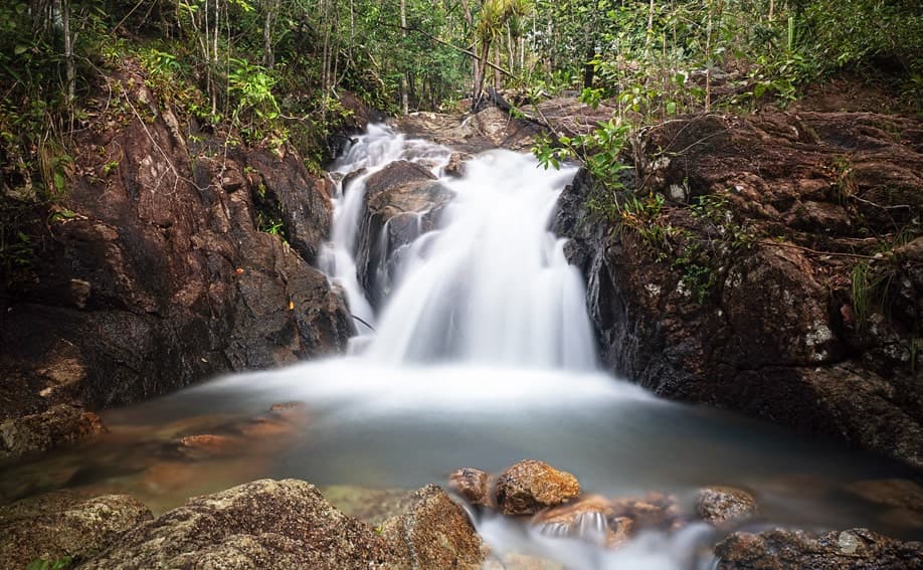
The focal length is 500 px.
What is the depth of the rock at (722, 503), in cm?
328.1
